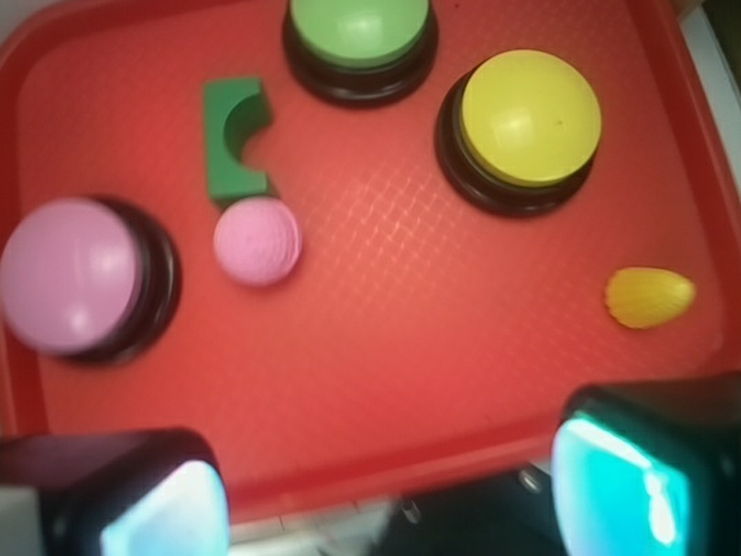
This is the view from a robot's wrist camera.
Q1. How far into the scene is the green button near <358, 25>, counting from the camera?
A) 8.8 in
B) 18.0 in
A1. A)

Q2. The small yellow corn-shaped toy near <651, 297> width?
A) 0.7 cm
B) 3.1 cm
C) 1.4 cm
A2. B)

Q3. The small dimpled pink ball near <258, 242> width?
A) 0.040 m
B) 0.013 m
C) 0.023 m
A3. A)

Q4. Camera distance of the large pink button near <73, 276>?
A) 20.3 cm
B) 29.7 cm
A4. A)

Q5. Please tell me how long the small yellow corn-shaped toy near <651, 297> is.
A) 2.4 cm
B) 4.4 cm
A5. B)

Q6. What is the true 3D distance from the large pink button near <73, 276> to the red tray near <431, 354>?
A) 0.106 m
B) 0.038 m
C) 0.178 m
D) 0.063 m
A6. C)

